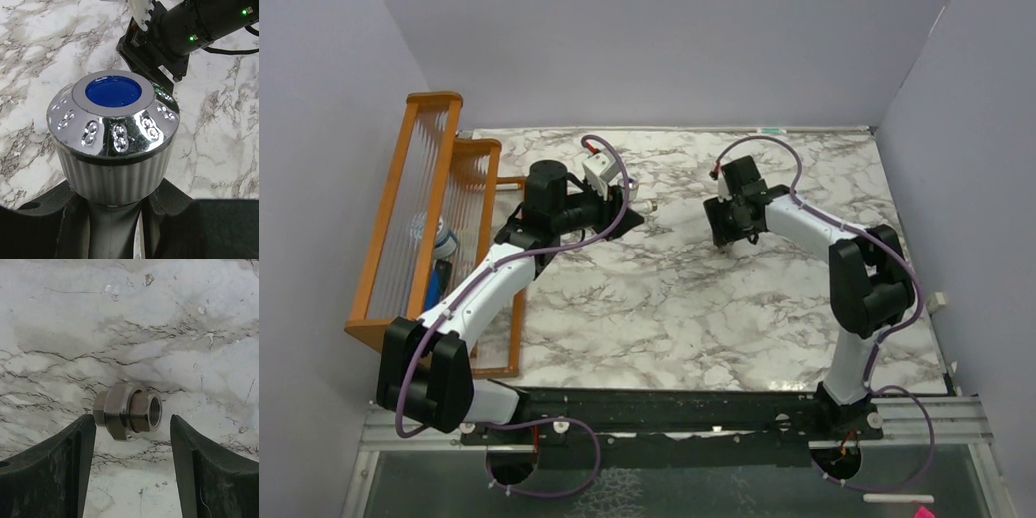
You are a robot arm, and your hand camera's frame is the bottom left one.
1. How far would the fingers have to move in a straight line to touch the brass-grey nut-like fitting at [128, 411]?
0.6 cm
